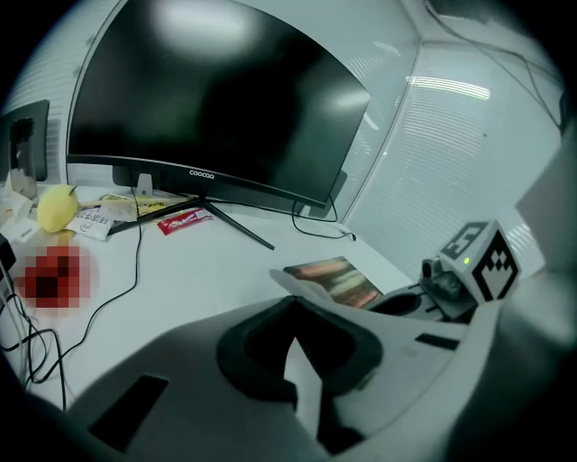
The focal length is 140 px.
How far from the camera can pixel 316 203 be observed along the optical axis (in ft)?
1.202

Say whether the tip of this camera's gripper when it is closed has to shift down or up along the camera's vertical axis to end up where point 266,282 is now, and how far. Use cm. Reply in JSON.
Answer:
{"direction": "down", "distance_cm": 3.1}

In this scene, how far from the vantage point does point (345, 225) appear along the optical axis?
0.802m

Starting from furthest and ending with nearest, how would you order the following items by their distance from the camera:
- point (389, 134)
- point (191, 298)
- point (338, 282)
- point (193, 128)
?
point (389, 134), point (338, 282), point (193, 128), point (191, 298)

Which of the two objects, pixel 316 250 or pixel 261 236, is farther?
pixel 316 250

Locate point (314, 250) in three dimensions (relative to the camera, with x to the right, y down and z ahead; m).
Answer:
(0.070, 0.054, 0.375)

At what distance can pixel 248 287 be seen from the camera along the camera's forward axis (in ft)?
0.633

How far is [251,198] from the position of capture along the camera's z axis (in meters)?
0.441

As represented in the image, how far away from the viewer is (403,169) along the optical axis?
0.539m

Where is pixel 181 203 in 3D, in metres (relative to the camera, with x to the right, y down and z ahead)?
(-0.238, -0.062, 0.253)

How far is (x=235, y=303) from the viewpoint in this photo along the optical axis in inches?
6.38

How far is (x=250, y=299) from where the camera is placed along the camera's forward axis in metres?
0.177

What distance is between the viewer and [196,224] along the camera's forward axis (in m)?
0.261

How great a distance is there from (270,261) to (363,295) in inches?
9.04

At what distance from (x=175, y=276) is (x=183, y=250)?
56 mm

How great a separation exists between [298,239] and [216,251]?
23.1 cm

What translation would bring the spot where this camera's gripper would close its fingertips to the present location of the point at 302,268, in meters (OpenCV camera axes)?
(0.020, 0.026, 0.174)

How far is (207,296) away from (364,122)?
80.0 centimetres

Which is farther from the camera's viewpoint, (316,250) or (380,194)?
(380,194)

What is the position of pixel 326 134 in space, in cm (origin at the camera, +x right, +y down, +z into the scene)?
(8.7, -22.4, 27.2)

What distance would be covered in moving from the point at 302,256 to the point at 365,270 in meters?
0.229

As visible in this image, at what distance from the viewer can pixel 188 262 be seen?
0.593 feet

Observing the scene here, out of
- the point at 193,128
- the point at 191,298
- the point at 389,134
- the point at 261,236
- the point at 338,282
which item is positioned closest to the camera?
the point at 191,298

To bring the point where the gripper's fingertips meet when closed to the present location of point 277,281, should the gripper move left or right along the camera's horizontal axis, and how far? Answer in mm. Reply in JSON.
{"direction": "left", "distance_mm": 28}

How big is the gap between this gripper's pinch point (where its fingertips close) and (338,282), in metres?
0.212

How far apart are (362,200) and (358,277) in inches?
21.40

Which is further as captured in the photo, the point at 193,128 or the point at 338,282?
the point at 338,282
